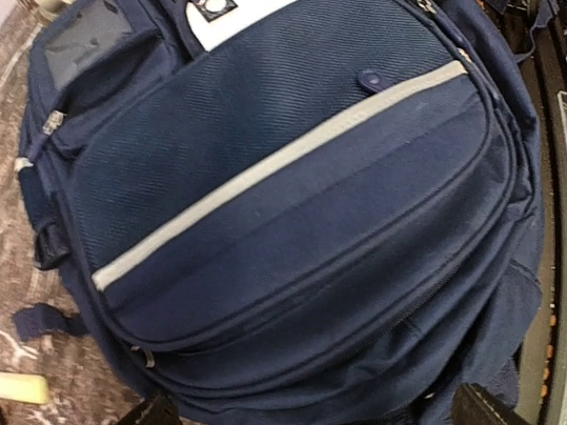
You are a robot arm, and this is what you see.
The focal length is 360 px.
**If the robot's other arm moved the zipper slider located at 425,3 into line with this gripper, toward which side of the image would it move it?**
Left.

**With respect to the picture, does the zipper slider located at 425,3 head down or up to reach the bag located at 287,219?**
Down.

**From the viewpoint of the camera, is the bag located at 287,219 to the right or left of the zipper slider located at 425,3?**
Left.

